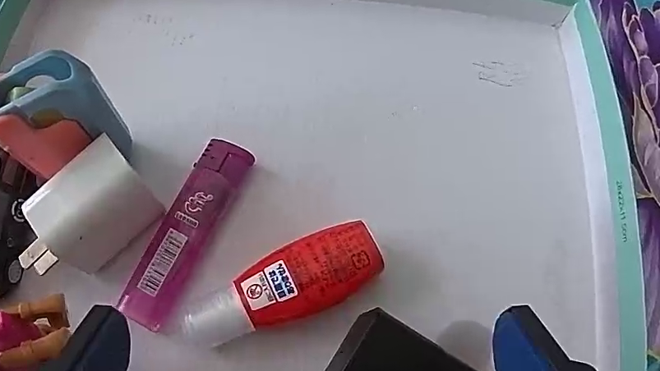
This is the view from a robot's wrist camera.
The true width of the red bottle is 2.5cm.
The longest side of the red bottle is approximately 7.7cm.
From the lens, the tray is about 21.7cm away.
